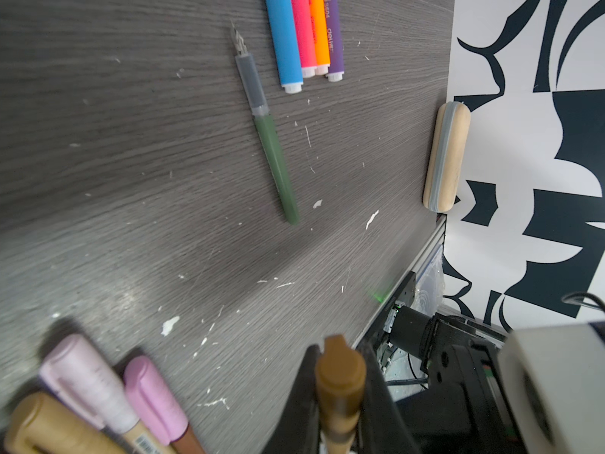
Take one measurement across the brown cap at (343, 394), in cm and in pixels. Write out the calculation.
Real size ≈ 1.1 cm
Opposite edges: (317, 394), (363, 394)
Size in the image = 363 - 317 = 46 px
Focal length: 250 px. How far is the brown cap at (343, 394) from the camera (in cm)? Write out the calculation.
Distance = focal length · real size / size in the image = 250 · 1.1 / 46 = 6.0 cm
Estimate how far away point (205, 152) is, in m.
0.15
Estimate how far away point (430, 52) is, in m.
0.38
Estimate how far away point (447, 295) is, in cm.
72.2
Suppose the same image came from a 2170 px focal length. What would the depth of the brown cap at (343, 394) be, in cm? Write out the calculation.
Distance = focal length · real size / size in the image = 2170 · 1.1 / 46 = 51.9 cm
